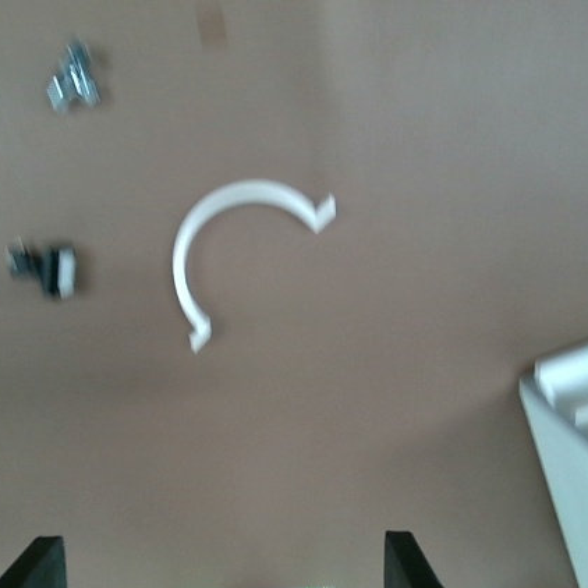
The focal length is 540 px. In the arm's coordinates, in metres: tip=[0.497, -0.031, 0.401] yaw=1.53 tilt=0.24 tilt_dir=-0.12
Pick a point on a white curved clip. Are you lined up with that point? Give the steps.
White curved clip: pixel (255, 191)
Going straight down, the gripper lands at: (258, 273)
Gap right in the image ≈ 0.000 m
Gap up in the image ≈ 0.082 m
Image right, in the arm's axes = (cos(yaw), sin(yaw)) = (cos(1.53), sin(1.53)) = (0.041, 0.999)
Image up, in the arm's axes = (-sin(yaw), cos(yaw)) = (-0.999, 0.041)
Move = gap right × image right + gap up × image up = 0.000 × (0.041, 0.999) + 0.082 × (-0.999, 0.041) = (-0.082, 0.003) m
Goal = tip + move = (0.497, -0.031) + (-0.082, 0.003) = (0.415, -0.028) m
Distance to move = √((-0.082)² + 0.003²) = 0.082 m
Lined up (within 0.02 m)? 0.082 ≥ 0.02, so no
